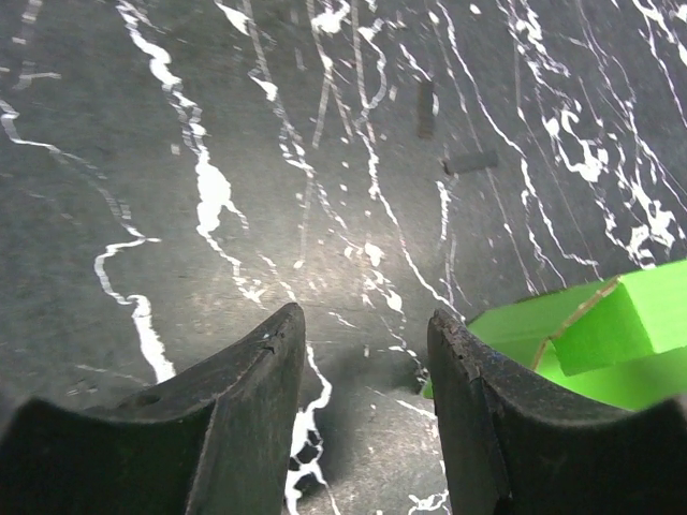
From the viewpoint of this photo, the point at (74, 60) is 18.0 centimetres away.
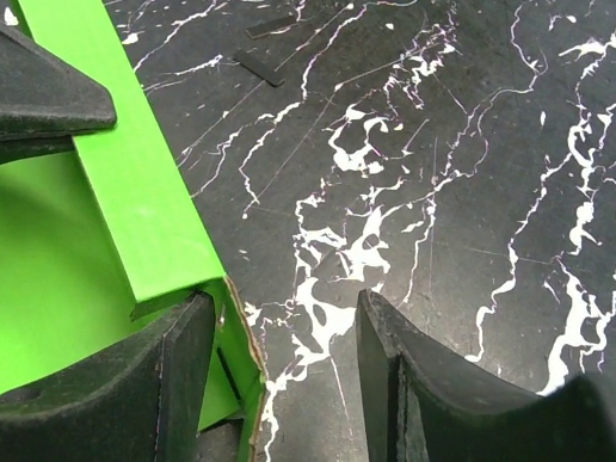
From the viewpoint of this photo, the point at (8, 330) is 19.5 centimetres away.
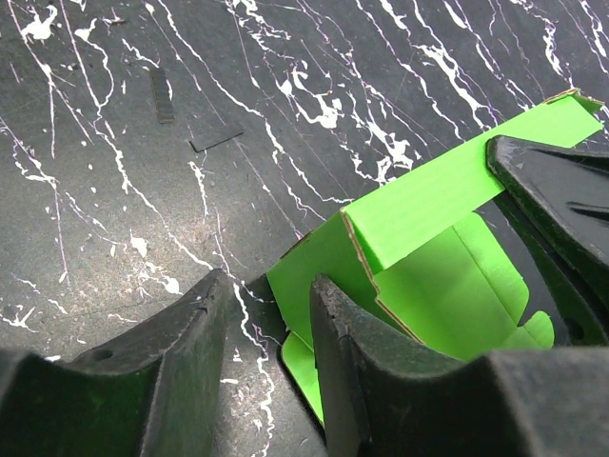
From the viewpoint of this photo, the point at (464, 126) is 30.6 centimetres away.
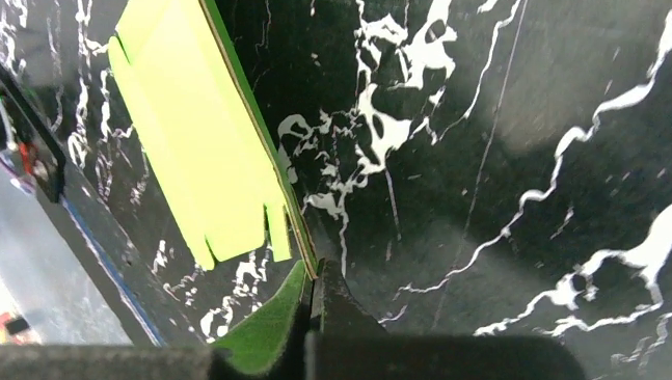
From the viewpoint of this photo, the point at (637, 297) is 13.9 centimetres away.
